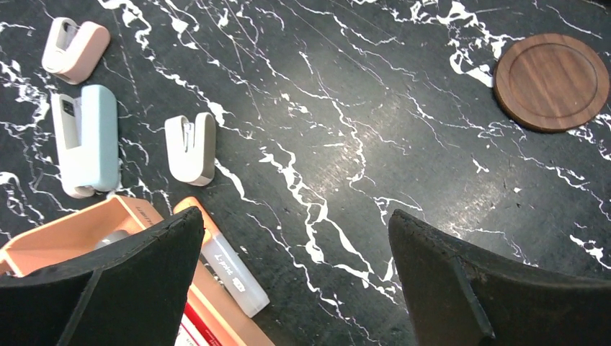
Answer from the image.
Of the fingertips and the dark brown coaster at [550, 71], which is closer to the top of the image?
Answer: The dark brown coaster at [550, 71] is nearer the top of the image than the fingertips.
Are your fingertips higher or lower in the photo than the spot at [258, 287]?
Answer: In the photo, the fingertips appear higher than the spot at [258, 287].
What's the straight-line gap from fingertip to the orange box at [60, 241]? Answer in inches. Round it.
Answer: Around 8 in, I'd say.
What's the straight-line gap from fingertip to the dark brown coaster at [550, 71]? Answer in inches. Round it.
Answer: Around 11 in, I'd say.
